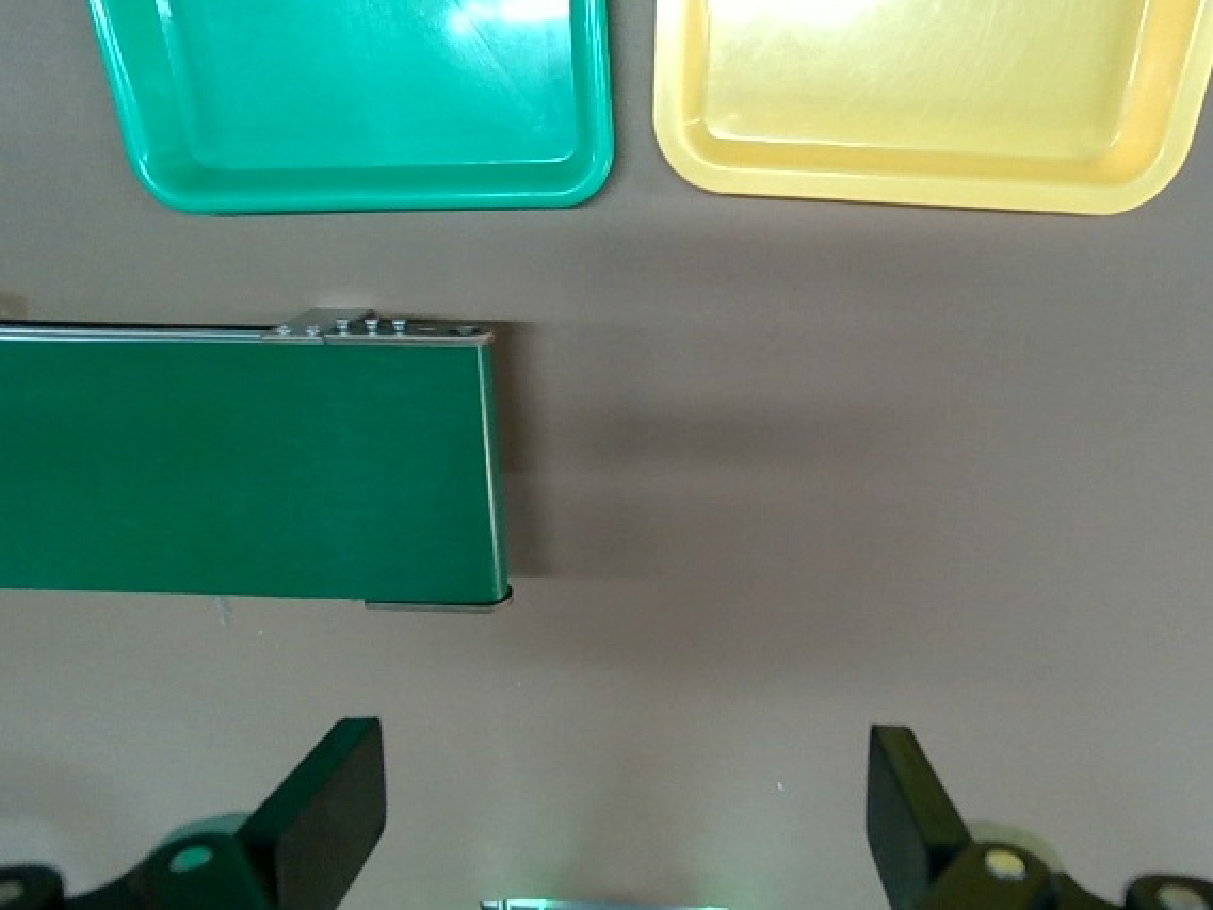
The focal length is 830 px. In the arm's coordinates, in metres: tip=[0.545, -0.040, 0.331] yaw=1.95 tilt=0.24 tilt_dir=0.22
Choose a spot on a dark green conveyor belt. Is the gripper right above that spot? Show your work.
Dark green conveyor belt: at (248, 463)
Where the gripper would land: (684, 348)
Gap right in the picture ≈ -0.230 m
Gap up in the picture ≈ -0.045 m
Picture right, in the arm's axes = (cos(yaw), sin(yaw)) = (cos(1.95), sin(1.95)) = (-0.370, 0.929)
Picture up, in the arm's axes = (-sin(yaw), cos(yaw)) = (-0.929, -0.370)
Move = gap right × picture right + gap up × picture up = -0.230 × (-0.370, 0.929) + (-0.045) × (-0.929, -0.370) = (0.127, -0.197) m
Target = tip + move = (0.545, -0.040) + (0.127, -0.197) = (0.672, -0.237) m
Length of the move = √(0.127² + (-0.197)²) = 0.234 m
Lined up (within 0.02 m)? 0.234 ≥ 0.02, so no
